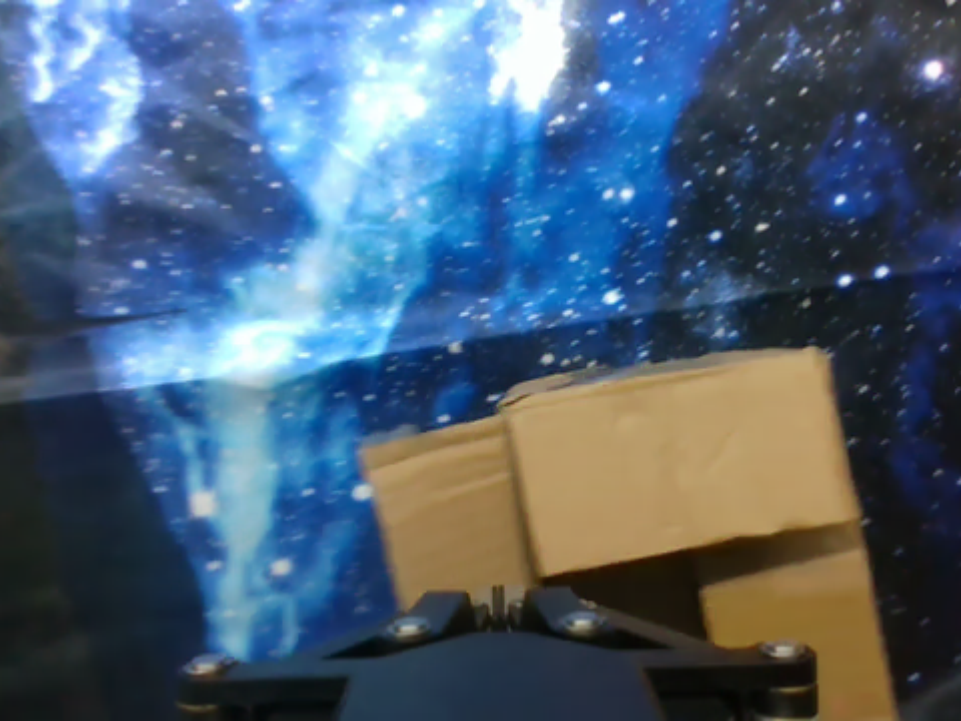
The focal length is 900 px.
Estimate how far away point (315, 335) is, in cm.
43.8
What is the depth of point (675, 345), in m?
0.440
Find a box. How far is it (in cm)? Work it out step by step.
Position in the image: (647, 487)
Edge pixels: (396, 586), (857, 529)
Span in pixels = sqrt((857 - 396)**2 + (586 - 529)**2) = 465 px
True span ~ 15.6 cm
Depth = focal length * true span / span in pixels = 900 * 15.6 / 465 = 30.2 cm
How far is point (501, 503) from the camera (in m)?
0.299
